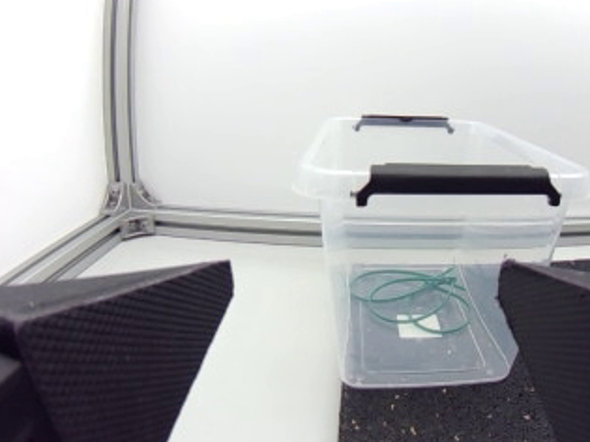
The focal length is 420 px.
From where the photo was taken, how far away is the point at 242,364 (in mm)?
362

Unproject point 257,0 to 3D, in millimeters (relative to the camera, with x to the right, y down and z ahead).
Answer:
(-65, -319, 565)

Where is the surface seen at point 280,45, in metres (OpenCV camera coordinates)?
(-0.027, -0.253, 0.582)

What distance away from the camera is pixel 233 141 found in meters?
0.64

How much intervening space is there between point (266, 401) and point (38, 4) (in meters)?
0.51

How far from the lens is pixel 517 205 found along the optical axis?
22.8 centimetres

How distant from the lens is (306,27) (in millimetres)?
567

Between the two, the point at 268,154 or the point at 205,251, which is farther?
the point at 268,154

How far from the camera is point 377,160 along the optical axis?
1.622 feet

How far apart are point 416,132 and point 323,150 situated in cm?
19.5

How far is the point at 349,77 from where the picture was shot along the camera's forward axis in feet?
1.91

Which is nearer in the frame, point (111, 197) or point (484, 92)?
point (484, 92)

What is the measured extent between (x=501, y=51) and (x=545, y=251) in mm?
416

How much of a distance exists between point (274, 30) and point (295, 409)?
0.50m

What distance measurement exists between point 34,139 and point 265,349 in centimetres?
37.5

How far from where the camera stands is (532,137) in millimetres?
563

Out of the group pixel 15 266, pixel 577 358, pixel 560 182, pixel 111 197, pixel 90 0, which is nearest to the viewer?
pixel 577 358

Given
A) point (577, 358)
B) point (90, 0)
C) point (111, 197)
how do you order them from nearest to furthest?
point (577, 358) < point (90, 0) < point (111, 197)

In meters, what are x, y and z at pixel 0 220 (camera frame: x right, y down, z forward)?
(-0.346, 0.014, 0.411)

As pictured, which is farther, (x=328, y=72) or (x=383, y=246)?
(x=328, y=72)

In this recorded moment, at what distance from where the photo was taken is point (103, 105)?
60.5 centimetres

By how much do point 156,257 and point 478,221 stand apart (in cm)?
46.3

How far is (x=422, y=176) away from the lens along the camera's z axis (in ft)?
0.72
